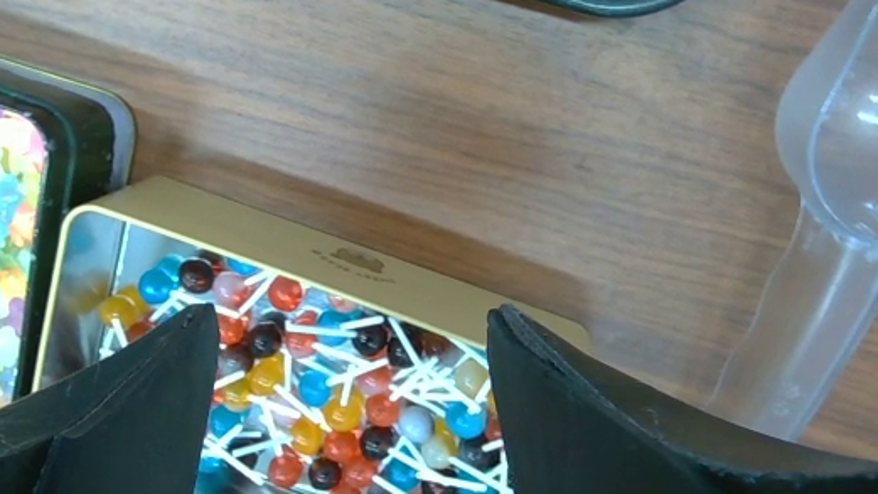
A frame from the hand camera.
[INFO] jaw tips to the lollipop tin located at <354, 481> forward along the gripper's pointing direction: 1.4 cm.
[INFO] fingertip-to-lollipop tin located at <354, 481> lateral offset: Right: 0.1 cm.
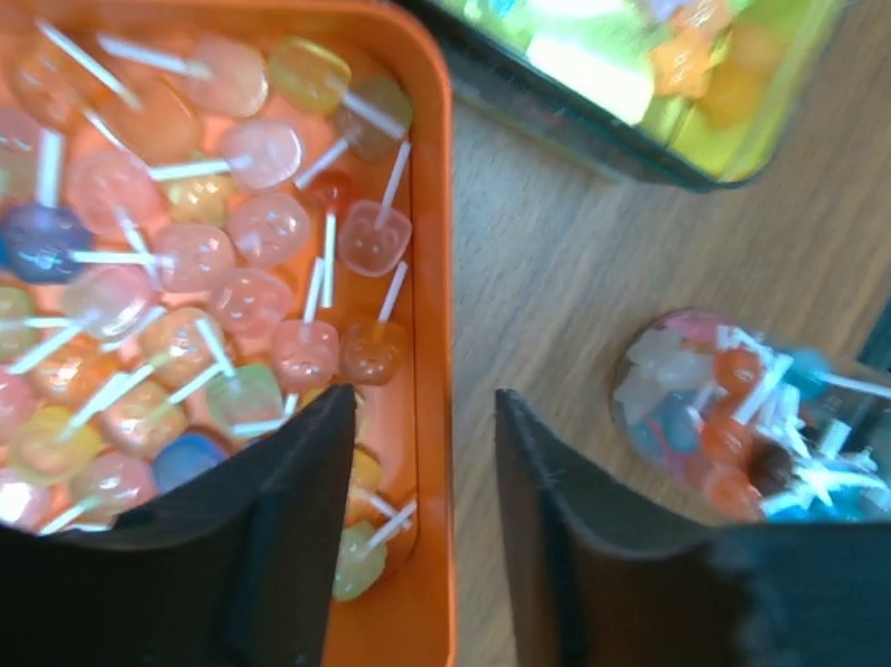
[INFO] fingertip-to-orange tray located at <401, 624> lateral offset: Left: 1.0 cm.
